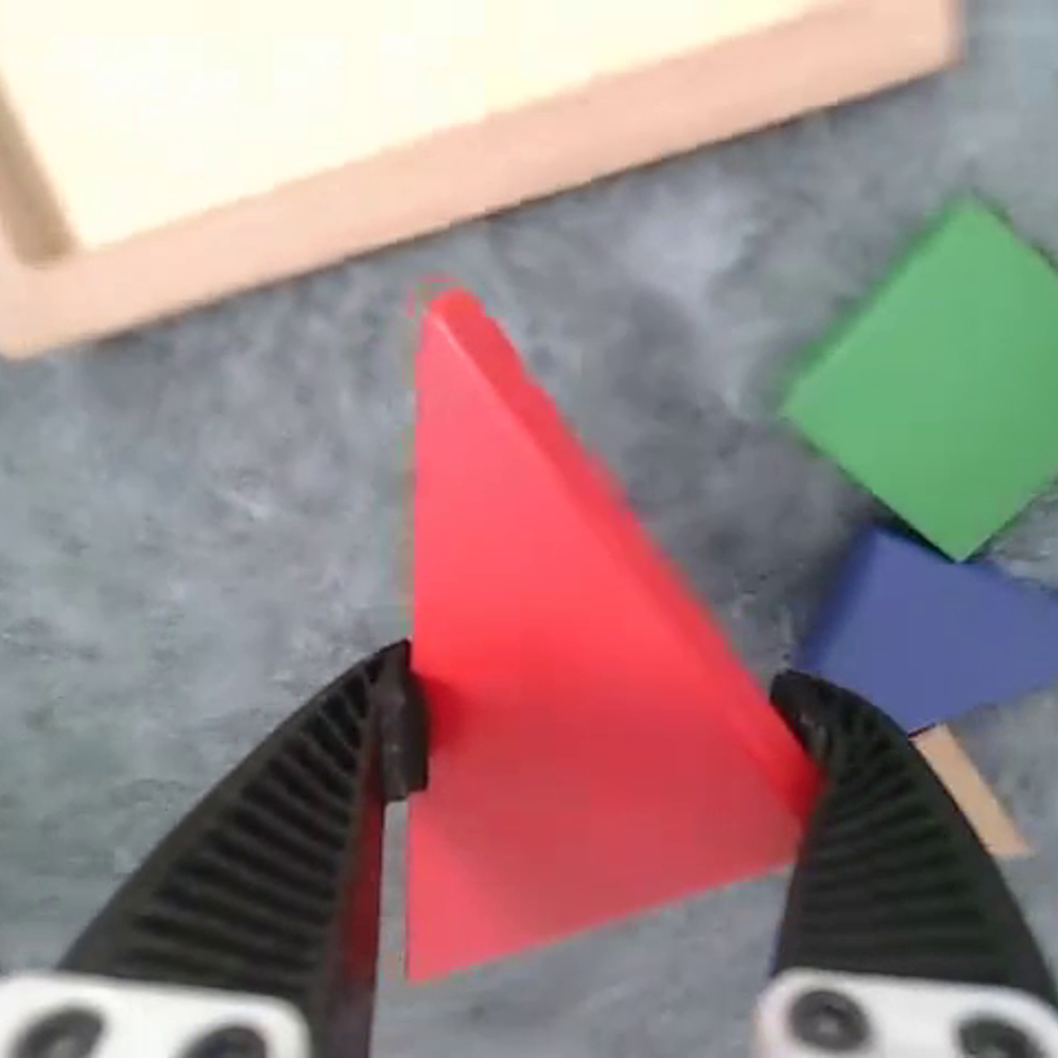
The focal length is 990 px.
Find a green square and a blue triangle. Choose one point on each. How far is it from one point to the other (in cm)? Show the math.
Green square: at (975, 382), depth: about 13.3 cm
Blue triangle: at (953, 629), depth: about 15.0 cm
Offset in the image plane: about 3.5 cm
Depth offset = 15.0 - 13.3 = 1.7 cm
Straight-line distance = sqrt(offset in the image plane^2 + depth offset^2) = sqrt(3.5^2 + 1.7^2) = 3.9 cm
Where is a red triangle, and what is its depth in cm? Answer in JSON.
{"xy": [556, 664], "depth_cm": 10.8}
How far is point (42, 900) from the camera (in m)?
0.178
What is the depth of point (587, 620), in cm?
10.4
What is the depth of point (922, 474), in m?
0.139
